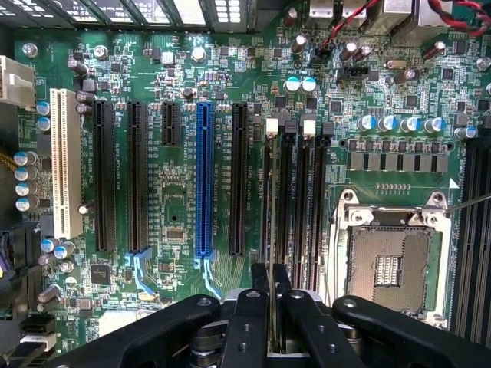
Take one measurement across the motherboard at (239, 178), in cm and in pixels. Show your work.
Real size ≈ 27.4 cm
Opposite edges: (18, 192), (463, 165)
Size in pixels = √((463 - 18)² + (192 - 165)²) = 446 px
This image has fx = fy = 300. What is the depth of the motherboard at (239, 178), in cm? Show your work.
Distance = focal length · real size / size in pixels = 300 · 27.4 / 446 = 18.4 cm
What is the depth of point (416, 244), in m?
0.189
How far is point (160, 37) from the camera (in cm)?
18.0
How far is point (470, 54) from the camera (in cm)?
18.1
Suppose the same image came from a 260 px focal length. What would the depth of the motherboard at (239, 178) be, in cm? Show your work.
Distance = focal length · real size / size in pixels = 260 · 27.4 / 446 = 16.0 cm
